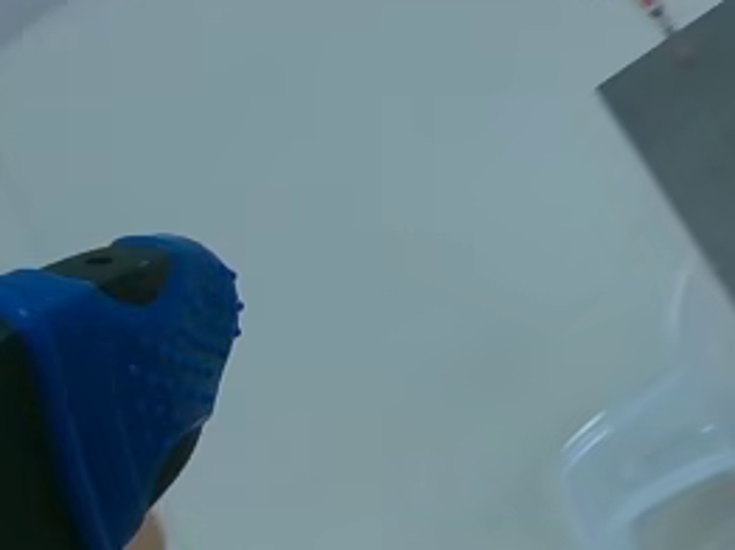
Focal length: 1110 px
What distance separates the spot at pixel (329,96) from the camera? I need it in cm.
47.9 centimeters
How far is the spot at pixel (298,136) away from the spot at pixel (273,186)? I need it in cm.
2.7 centimeters
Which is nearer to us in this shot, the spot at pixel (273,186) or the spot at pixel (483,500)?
The spot at pixel (483,500)
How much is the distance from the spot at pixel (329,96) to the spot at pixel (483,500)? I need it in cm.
20.6 centimeters
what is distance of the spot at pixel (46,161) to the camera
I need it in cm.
52.2 centimeters
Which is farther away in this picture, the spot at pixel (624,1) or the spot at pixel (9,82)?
The spot at pixel (9,82)
